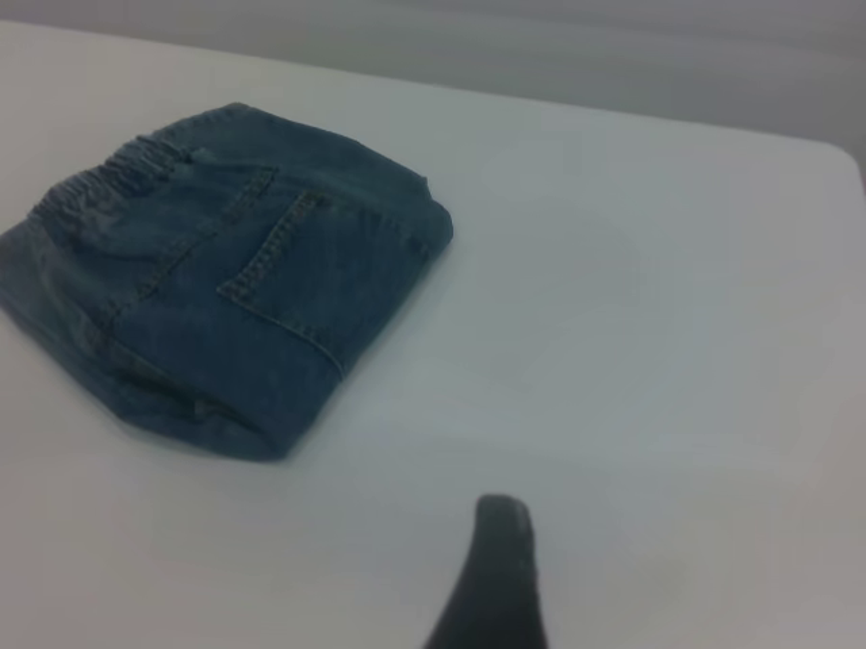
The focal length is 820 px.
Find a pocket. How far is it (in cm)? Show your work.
Position in the image: (338, 264)
Edge pixels: (269, 231), (392, 313)
Size in pixels = sqrt((392 - 269)^2 + (313 - 231)^2) = 148 px
Actual size ≈ 10.3 cm
Distance = focal length * actual size / size in pixels = 820 * 10.3 / 148 = 57.1 cm
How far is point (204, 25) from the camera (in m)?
0.82
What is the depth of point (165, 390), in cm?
49.1
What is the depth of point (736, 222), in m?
0.65
